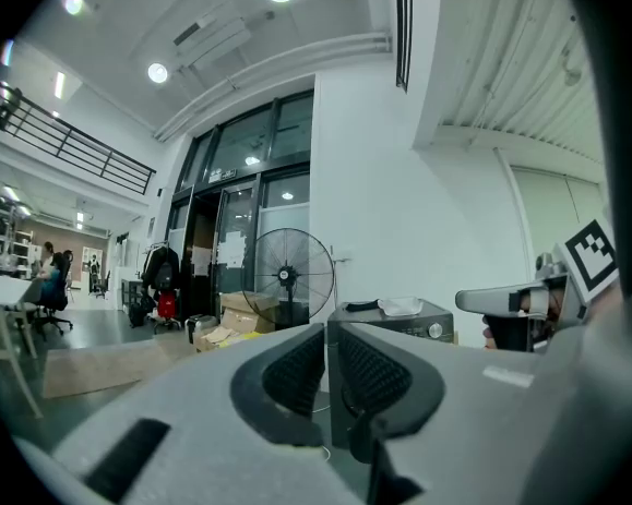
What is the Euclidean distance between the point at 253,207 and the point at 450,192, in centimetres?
235.8 cm
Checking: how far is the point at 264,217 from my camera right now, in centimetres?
218.7 cm
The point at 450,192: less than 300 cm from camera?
yes
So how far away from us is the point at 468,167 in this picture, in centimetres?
119.0 cm
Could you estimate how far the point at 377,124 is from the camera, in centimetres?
153.8 cm
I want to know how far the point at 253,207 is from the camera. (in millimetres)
2176 mm
